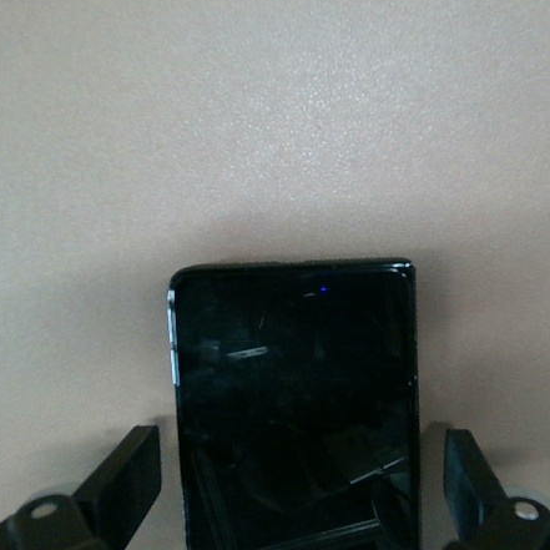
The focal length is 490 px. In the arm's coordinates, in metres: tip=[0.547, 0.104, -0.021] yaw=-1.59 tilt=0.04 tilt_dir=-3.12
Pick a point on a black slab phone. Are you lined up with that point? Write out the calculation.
Black slab phone: at (292, 402)
Where the gripper would land: (304, 438)
Error right in the image ≈ 0.000 m
Error up in the image ≈ 0.026 m
Image right, in the arm's axes = (cos(yaw), sin(yaw)) = (cos(-1.59), sin(-1.59)) = (-0.019, -1.000)
Image up, in the arm's axes = (-sin(yaw), cos(yaw)) = (1.000, -0.019)
Move = error right * image right + error up * image up = 0.000 * (-0.019, -1.000) + 0.026 * (1.000, -0.019) = (0.026, 0.000) m
New position = tip + move = (0.547, 0.104) + (0.026, 0.000) = (0.573, 0.104) m
Distance to move = sqrt(0.026^2 + 0.000^2) = 0.026 m
Lined up (within 0.02 m)? 0.026 >= 0.02, so no
